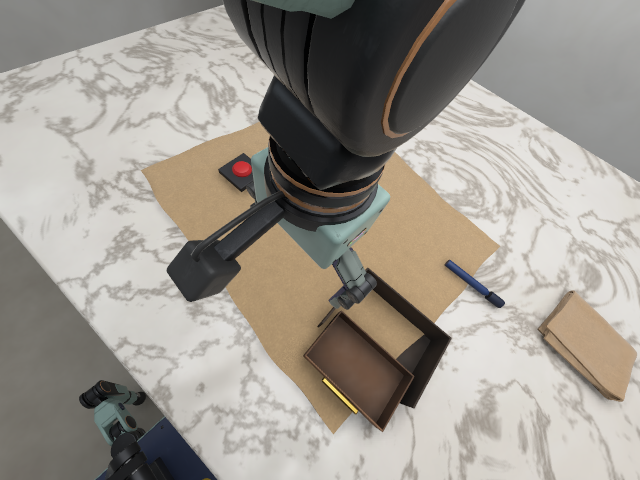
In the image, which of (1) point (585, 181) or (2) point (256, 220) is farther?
(1) point (585, 181)

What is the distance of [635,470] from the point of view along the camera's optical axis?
49.8 centimetres

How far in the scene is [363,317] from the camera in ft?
1.771

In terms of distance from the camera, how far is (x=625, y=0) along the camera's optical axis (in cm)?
98.9

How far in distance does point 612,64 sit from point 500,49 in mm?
462

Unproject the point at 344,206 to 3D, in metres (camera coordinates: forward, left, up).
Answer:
(0.130, -0.013, 0.017)

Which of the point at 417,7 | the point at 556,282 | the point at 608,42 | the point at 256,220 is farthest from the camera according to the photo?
the point at 608,42

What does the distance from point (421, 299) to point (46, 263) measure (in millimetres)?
792

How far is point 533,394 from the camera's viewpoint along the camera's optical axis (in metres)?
0.532

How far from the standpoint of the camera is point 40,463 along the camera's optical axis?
2.929 ft

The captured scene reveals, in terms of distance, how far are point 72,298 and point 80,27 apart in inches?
82.75

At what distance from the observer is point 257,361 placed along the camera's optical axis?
0.481 meters

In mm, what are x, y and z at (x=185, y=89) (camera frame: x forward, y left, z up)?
(765, 412, 461)

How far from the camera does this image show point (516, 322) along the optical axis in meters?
0.597

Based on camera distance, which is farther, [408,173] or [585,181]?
[585,181]

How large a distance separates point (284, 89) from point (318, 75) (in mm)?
49

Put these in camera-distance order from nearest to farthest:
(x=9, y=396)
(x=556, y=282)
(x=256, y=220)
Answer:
(x=256, y=220) → (x=556, y=282) → (x=9, y=396)

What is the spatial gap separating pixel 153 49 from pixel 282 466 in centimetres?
118.8

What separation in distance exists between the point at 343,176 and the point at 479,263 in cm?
68.2

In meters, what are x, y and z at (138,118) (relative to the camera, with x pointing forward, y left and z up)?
(0.690, 0.501, 0.336)

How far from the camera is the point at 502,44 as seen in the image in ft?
4.254

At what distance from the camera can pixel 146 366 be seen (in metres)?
0.451

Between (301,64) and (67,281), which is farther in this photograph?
(67,281)
